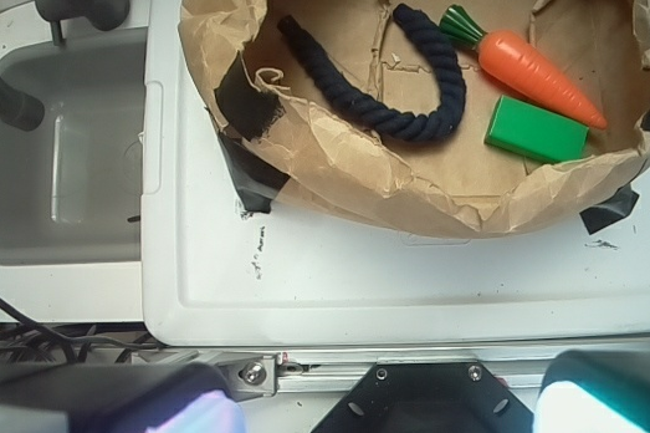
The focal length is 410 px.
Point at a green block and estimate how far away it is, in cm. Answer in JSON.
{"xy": [535, 130], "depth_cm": 26.1}
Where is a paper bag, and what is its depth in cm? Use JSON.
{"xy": [404, 195], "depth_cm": 15.9}
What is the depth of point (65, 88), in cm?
34.1
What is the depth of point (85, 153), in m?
0.348
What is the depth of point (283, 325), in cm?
27.8
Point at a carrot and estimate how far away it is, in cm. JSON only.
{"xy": [537, 77], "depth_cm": 25.6}
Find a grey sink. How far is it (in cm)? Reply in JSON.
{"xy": [64, 151], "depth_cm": 34.7}
